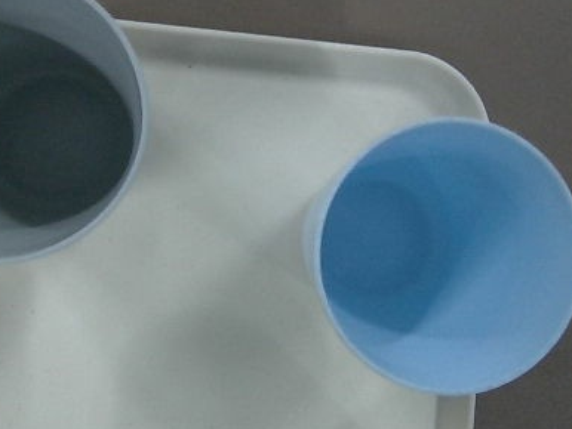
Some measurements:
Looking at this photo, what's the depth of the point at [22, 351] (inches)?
9.9 inches
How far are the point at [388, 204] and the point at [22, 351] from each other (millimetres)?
146 millimetres
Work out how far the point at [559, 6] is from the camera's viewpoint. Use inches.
11.2 inches
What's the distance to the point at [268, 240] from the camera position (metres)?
0.263 metres
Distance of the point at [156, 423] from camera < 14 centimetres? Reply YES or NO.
NO
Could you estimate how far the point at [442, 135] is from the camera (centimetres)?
19.9 centimetres
